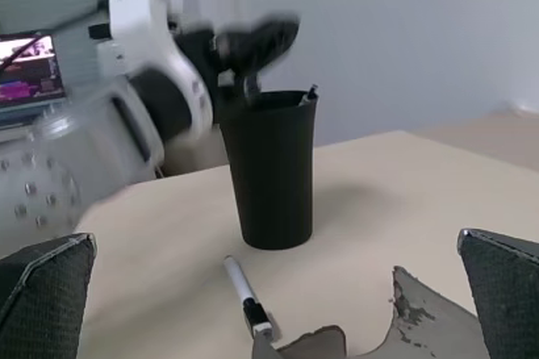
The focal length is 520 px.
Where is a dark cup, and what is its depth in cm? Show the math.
Position in the image: (284, 184)
Edges: (230, 170), (312, 170)
Span in the image = 312 - 230 = 82 px
Physical span: about 6.7 cm
Distance = focal length * physical span / span in the image = 520 * 6.7 / 82 = 42.5 cm
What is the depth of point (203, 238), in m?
0.468
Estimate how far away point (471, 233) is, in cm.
9.9
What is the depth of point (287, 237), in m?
0.423
